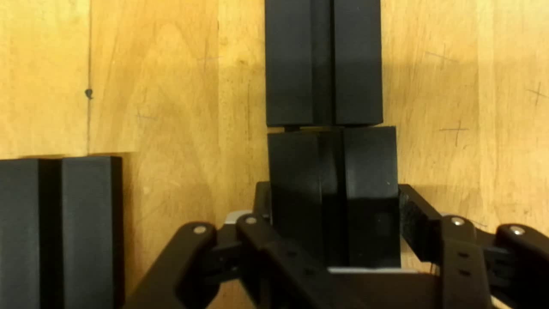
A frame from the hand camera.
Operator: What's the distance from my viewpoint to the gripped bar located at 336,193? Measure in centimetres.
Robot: about 15.5 cm
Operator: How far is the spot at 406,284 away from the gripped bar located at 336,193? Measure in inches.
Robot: about 2.7 in
